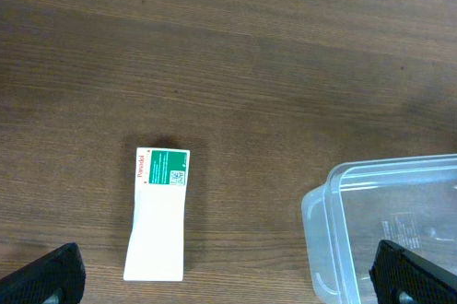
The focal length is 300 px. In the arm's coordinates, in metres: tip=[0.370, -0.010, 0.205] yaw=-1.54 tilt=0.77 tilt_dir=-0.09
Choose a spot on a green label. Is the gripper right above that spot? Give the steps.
Green label: at (168, 160)
Going straight down, the gripper lands at: (204, 250)
Error right in the picture ≈ -0.038 m
Error up in the picture ≈ 0.082 m
Picture right, in the arm's axes = (cos(yaw), sin(yaw)) = (cos(-1.54), sin(-1.54)) = (0.031, -1.000)
Picture up, in the arm's axes = (-sin(yaw), cos(yaw)) = (1.000, 0.031)
Move = error right · picture right + error up · picture up = -0.038 · (0.031, -1.000) + 0.082 · (1.000, 0.031) = (0.081, 0.041) m
Target = tip + move = (0.370, -0.010) + (0.081, 0.041) = (0.451, 0.031) m
Length of the move = √(0.081² + 0.041²) = 0.091 m
Lined up (within 0.02 m)? 0.091 ≥ 0.02, so no
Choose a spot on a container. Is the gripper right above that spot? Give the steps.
Container: at (424, 202)
Going straight down, the gripper lands at: (204, 250)
Error right in the picture ≈ 0.252 m
Error up in the picture ≈ 0.053 m
Picture right, in the arm's axes = (cos(yaw), sin(yaw)) = (cos(-1.54), sin(-1.54)) = (0.031, -1.000)
Picture up, in the arm's axes = (-sin(yaw), cos(yaw)) = (1.000, 0.031)
Move = error right · picture right + error up · picture up = 0.252 · (0.031, -1.000) + 0.053 · (1.000, 0.031) = (0.061, -0.250) m
Target = tip + move = (0.370, -0.010) + (0.061, -0.250) = (0.431, -0.260) m
Length of the move = √(0.061² + (-0.250)²) = 0.257 m
Lined up (within 0.02 m)? 0.257 ≥ 0.02, so no
